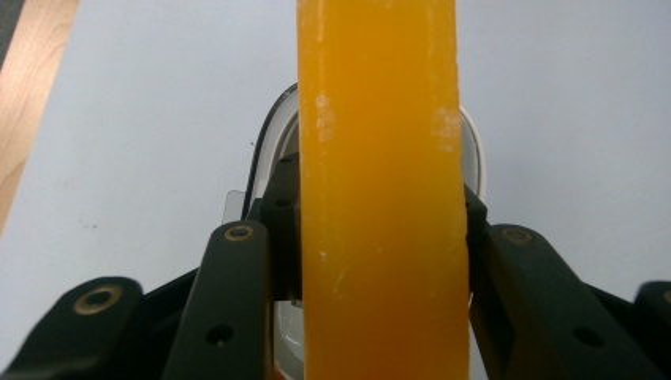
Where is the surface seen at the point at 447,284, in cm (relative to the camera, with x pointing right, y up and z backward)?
(2.4, -2.0, -7.3)

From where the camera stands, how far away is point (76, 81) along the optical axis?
0.678 ft

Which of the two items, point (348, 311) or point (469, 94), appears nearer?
point (348, 311)

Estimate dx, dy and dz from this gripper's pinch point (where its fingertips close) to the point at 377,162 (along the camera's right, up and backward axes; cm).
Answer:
(0.4, 0.1, 3.5)

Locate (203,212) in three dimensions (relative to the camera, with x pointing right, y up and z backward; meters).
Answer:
(-0.073, -0.012, -0.188)

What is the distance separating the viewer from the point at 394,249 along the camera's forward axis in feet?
0.236

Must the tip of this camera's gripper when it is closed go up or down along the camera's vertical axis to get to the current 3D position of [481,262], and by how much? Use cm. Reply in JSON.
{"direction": "down", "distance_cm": 2.1}

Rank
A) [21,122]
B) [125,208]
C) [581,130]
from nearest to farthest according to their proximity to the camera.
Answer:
1. [581,130]
2. [125,208]
3. [21,122]

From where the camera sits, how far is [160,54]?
0.203 m

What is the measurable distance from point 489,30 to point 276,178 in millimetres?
153

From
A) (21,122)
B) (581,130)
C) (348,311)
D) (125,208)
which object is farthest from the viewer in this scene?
(21,122)

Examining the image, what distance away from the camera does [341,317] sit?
0.236 feet

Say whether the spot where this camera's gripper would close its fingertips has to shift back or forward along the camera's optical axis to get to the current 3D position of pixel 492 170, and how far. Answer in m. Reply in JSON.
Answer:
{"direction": "forward", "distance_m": 0.066}

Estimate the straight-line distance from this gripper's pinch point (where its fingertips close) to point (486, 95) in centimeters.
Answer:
11.1

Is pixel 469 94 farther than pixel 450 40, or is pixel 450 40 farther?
pixel 469 94

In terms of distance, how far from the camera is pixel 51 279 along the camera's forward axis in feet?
0.632

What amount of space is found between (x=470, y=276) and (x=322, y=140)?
1.89 inches

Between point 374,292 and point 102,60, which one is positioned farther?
point 102,60

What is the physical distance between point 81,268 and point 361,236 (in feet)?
0.635

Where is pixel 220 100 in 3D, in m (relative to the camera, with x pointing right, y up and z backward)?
(-0.066, 0.051, -0.196)

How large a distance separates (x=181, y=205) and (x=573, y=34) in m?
0.228

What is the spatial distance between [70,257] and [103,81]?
105 millimetres

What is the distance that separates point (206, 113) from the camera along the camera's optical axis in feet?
0.642

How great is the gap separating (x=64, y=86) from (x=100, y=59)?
0.028m

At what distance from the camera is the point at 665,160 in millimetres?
167

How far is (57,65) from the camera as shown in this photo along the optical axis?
0.229 metres

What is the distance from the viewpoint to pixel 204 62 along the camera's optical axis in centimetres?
20.0
